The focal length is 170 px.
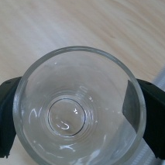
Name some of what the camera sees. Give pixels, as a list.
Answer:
- clear drinking glass [79, 109]

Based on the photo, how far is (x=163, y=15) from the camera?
32.9cm

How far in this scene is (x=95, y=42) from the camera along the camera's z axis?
10.99 inches

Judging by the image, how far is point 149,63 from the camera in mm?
292

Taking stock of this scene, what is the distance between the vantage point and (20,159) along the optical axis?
0.677 ft

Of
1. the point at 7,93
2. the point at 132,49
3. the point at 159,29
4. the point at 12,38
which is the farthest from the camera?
the point at 159,29

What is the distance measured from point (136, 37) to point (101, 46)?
67 millimetres

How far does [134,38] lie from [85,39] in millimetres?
85

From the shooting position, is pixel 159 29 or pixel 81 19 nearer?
pixel 81 19

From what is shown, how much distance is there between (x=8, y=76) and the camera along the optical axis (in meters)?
0.23

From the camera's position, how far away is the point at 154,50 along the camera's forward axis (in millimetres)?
301

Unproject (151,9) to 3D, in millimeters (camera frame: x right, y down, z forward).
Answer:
(124, -133, 326)

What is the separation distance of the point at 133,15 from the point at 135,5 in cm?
2.3

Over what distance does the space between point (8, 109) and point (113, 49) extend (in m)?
0.23

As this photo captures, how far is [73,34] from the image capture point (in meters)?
0.27

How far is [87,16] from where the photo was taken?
0.29 meters

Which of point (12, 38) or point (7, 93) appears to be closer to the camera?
point (7, 93)

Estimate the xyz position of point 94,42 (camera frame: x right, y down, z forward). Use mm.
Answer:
(19, -66, 279)
